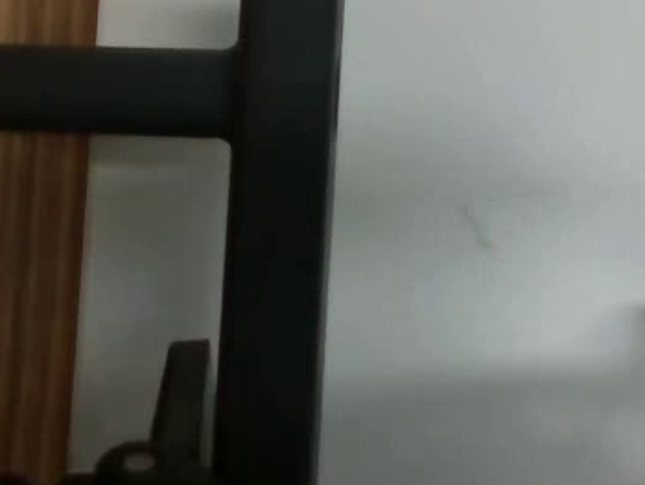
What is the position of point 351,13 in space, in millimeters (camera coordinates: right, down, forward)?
(6, -47, 227)

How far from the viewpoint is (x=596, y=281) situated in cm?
21.6

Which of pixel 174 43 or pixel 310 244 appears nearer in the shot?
pixel 310 244

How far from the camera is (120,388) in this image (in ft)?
0.748

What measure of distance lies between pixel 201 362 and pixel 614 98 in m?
0.099

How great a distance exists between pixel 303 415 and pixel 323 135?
0.042m

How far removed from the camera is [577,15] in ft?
0.720

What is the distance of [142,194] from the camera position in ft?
0.754

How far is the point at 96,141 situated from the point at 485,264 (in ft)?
0.276

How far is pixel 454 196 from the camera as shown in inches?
8.72

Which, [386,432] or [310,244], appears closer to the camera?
[310,244]

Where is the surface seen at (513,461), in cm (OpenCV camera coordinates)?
(3.6, 4.2, 21.6)

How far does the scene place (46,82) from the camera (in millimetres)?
172

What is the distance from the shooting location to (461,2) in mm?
224

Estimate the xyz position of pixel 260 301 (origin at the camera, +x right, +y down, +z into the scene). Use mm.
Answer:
(-9, 9, 167)

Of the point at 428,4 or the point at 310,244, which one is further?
the point at 428,4

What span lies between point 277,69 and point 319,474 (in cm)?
9.0

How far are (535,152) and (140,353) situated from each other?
0.089 metres

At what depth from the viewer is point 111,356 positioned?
0.750 feet

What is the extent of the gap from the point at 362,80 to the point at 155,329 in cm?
6.6

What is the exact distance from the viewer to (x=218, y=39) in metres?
0.231
